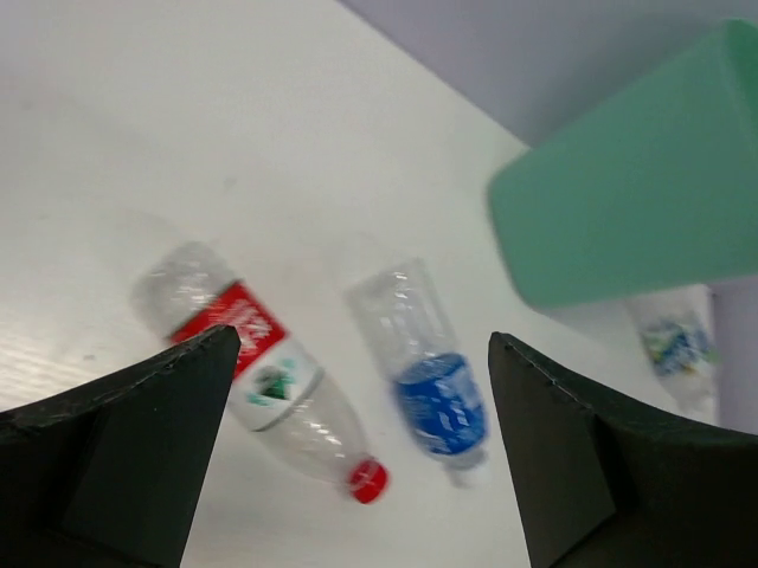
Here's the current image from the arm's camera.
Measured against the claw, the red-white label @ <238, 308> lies left.
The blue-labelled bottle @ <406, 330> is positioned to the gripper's right.
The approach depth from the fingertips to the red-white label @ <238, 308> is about 97 mm.
